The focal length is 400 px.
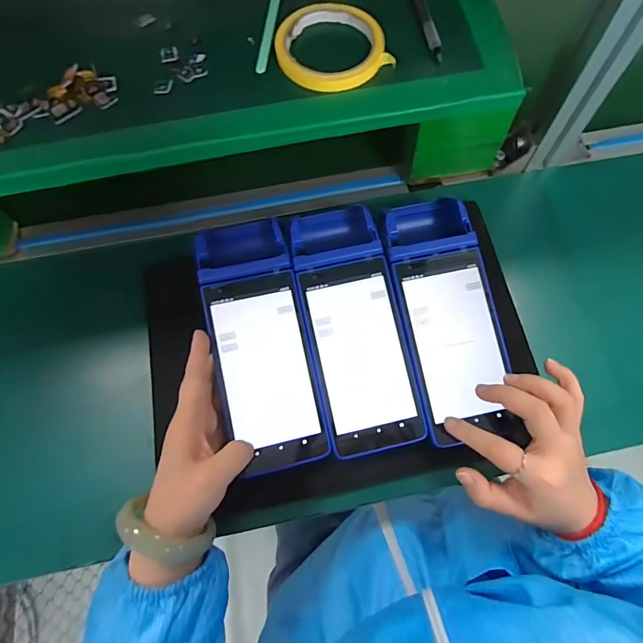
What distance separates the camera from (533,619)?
0.653 ft

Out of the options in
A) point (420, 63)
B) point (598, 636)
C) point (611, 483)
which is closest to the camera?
point (598, 636)

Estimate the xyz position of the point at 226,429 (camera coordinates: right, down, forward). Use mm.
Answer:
(-73, 87, 326)

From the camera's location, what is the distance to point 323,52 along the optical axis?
361mm

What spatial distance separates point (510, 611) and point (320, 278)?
26.4 centimetres

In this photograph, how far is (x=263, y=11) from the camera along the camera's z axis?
38.4 centimetres

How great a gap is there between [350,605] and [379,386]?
0.599 feet

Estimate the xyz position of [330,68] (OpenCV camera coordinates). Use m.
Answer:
(0.011, -0.220, 0.358)

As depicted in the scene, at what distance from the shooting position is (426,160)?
400 millimetres

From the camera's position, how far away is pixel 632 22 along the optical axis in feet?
0.91

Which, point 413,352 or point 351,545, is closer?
point 413,352

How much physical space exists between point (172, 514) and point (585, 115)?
483 millimetres

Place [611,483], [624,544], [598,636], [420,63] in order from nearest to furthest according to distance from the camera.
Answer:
[598,636]
[624,544]
[611,483]
[420,63]

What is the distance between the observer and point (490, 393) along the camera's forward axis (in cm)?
28.9

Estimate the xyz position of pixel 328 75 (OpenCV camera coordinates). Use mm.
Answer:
(10, -213, 356)

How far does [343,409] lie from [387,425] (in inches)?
1.52

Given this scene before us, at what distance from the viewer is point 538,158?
1.332 feet

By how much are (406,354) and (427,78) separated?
242 millimetres

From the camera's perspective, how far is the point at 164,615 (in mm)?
272

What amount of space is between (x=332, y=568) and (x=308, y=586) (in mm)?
34

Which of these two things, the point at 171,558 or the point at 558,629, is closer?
the point at 558,629

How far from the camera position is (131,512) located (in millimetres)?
289

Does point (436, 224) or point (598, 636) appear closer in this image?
point (598, 636)
